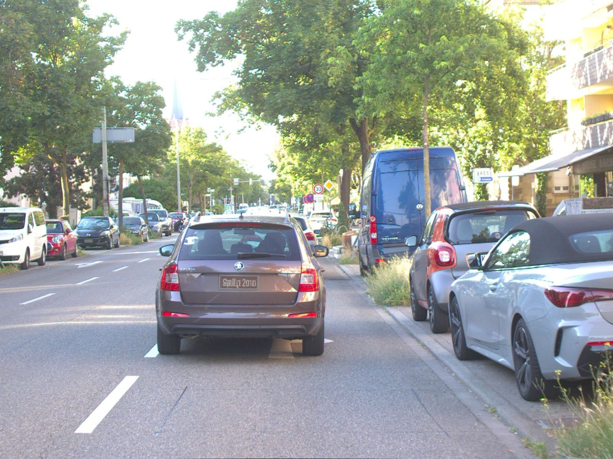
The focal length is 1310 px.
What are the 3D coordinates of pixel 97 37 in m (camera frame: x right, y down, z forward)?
(-7.55, -6.89, 47.18)

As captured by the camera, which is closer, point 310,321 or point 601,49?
point 310,321

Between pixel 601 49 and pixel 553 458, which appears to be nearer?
pixel 553 458

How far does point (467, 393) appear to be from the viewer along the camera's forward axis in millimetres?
11132

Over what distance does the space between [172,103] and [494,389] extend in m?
56.7

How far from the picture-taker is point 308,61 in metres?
36.2

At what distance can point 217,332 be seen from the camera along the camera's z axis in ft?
40.4

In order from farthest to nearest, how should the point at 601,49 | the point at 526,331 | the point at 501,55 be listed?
1. the point at 601,49
2. the point at 501,55
3. the point at 526,331

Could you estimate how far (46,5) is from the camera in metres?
36.7

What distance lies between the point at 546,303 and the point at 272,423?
221 cm

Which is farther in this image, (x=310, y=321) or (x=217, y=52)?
(x=217, y=52)

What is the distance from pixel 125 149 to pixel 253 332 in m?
56.4

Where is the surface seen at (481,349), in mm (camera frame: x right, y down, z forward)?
(1651, 1125, 12435)

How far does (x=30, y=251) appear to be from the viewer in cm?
3792

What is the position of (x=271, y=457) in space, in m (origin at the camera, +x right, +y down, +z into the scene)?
(-0.22, 1.43, 8.29)

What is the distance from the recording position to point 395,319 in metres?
18.7

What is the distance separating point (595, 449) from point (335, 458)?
5.18 ft

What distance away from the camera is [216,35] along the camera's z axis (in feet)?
124

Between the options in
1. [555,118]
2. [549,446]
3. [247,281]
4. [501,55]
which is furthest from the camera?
[555,118]

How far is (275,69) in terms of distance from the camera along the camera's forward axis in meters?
39.6

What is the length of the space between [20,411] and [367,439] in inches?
111

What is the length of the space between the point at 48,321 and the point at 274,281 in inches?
262

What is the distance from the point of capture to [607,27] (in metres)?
53.8
